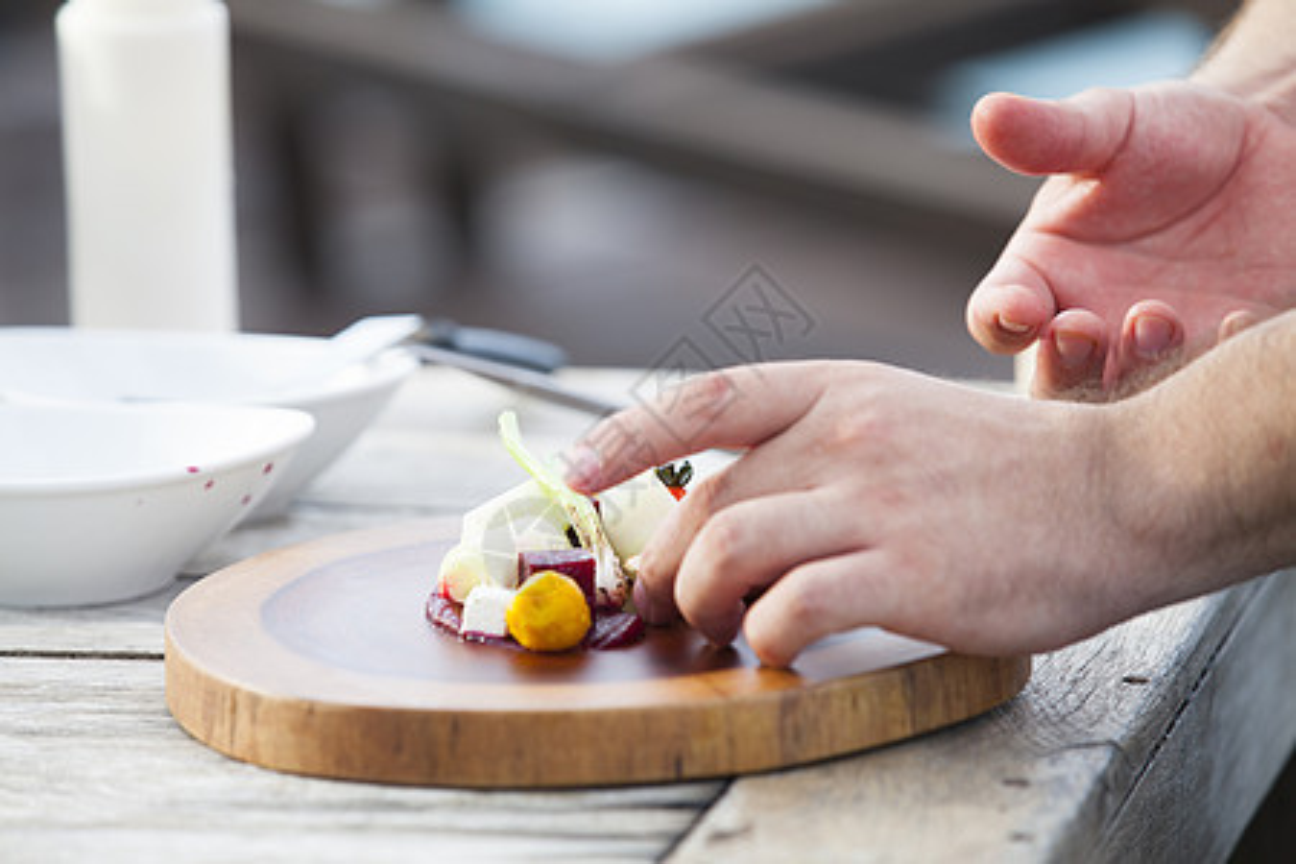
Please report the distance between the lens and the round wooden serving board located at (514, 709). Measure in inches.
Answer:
Depth: 32.3 inches.
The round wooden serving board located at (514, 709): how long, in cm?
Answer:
My estimate is 25.5 centimetres.
